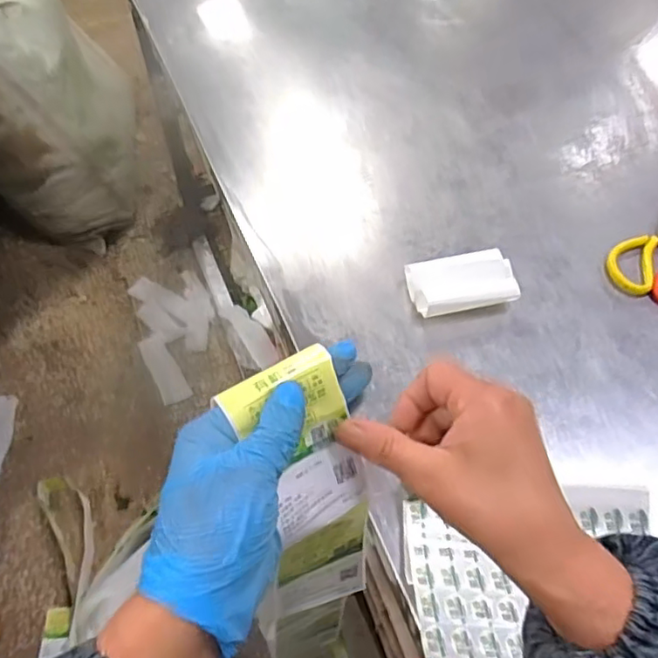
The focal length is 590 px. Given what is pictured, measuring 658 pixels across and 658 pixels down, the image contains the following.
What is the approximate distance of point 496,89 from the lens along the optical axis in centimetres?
94.1

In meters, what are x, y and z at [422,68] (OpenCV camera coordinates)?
(0.153, -0.430, 0.984)

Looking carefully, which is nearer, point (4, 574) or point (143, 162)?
point (4, 574)

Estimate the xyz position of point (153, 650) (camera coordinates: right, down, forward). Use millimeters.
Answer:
(-71, 129, 234)

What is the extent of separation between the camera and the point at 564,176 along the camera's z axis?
827mm

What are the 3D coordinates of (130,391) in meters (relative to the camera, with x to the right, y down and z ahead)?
(-0.513, 0.161, 1.495)

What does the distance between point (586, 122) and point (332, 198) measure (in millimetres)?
425

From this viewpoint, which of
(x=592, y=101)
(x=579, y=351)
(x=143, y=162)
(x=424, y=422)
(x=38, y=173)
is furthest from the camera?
(x=143, y=162)

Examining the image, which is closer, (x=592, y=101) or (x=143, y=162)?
(x=592, y=101)

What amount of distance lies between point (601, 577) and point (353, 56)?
0.957m

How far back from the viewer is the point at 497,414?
0.296 m

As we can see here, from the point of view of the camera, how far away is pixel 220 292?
160.1 cm

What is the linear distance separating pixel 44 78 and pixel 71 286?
56.5 cm

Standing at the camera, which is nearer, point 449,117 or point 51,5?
point 449,117

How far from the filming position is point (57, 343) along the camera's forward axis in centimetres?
155.8

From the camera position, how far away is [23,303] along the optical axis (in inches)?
64.16

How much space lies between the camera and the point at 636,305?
0.684m

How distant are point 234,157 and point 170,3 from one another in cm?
56.3

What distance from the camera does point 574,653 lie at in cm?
27.8

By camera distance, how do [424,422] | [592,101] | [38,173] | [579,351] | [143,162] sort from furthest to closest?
[143,162] > [38,173] > [592,101] > [579,351] > [424,422]

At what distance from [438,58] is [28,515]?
4.058ft

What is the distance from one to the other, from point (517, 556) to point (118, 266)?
5.484ft

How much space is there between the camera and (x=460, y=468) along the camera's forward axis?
0.295 m
